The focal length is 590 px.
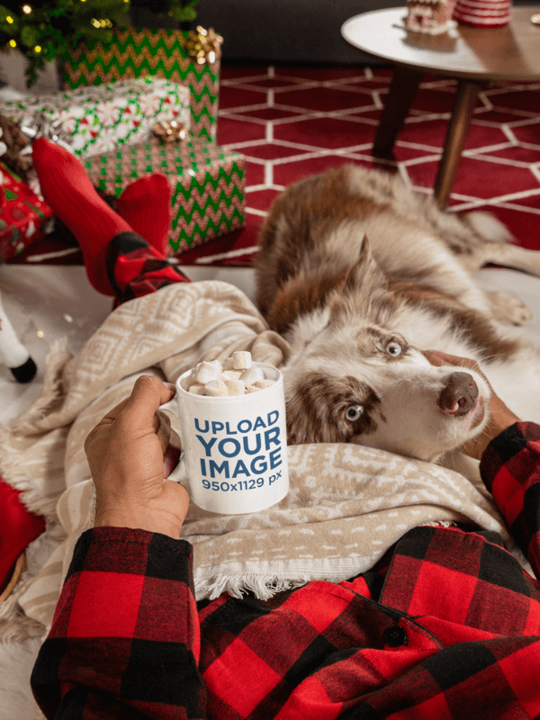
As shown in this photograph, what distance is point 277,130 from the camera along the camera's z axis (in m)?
3.54

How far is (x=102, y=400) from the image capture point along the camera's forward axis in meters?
1.20

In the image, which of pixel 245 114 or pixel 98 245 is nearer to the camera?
pixel 98 245

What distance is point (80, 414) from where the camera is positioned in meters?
1.23

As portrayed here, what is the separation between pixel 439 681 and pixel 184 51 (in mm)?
2615

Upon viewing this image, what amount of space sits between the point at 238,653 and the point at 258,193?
2394mm

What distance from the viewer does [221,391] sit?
2.07ft

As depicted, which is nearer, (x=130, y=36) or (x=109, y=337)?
(x=109, y=337)

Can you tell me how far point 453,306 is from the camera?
1421mm

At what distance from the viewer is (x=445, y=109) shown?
13.1 ft

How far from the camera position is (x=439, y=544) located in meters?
0.79

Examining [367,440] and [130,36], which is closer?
[367,440]

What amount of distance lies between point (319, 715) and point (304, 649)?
80 mm

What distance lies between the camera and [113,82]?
261 cm

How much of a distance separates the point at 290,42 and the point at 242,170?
109 inches

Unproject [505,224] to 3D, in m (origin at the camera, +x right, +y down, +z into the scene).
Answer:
(1.01, -0.58, 2.53)

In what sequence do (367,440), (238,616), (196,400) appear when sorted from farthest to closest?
(367,440), (238,616), (196,400)

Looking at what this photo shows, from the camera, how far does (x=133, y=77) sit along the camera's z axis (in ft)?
8.57

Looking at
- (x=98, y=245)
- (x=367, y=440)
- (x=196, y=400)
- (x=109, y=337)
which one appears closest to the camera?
(x=196, y=400)

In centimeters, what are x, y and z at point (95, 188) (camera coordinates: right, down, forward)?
(-63, -62, 212)

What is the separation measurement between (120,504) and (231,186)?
6.35ft

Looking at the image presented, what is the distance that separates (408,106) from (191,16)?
1313 millimetres

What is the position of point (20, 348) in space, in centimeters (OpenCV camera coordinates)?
(-67, -3, 158)
